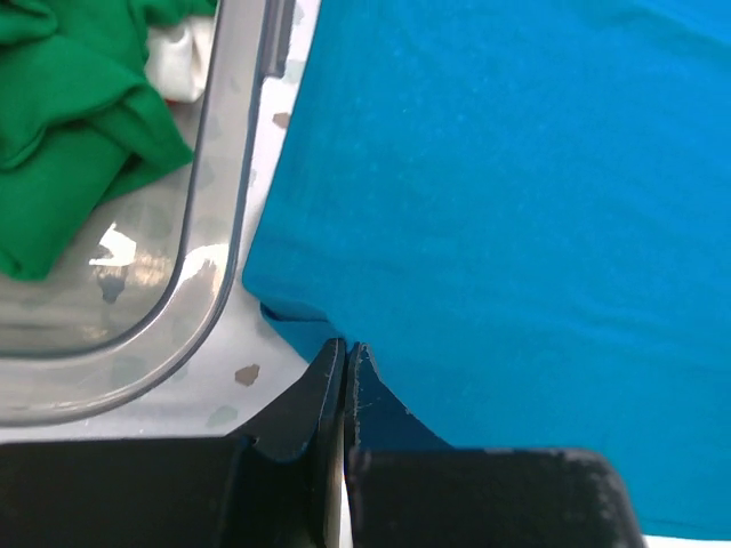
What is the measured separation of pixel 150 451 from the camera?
0.03 metres

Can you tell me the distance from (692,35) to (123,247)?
36.8 centimetres

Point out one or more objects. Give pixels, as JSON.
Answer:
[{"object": "clear plastic tray", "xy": [211, 262]}]

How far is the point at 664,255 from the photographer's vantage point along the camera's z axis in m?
0.26

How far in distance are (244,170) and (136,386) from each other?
102 millimetres

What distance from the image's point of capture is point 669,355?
0.25 meters

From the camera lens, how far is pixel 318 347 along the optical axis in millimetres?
199

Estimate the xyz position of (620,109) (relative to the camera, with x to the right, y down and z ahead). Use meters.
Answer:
(0.152, -0.103, 0.270)

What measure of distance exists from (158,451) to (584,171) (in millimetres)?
273

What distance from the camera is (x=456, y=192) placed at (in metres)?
0.23

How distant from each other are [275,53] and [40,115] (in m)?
0.11

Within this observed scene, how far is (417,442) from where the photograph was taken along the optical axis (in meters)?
0.03

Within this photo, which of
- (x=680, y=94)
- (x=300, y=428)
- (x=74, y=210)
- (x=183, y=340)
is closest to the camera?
(x=300, y=428)

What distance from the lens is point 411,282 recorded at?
8.57 inches

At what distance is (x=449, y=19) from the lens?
0.802 ft

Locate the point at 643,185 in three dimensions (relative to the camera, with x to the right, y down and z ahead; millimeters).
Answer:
(164, -56, 267)

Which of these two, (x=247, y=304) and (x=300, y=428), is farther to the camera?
(x=247, y=304)

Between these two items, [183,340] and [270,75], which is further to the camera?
[270,75]
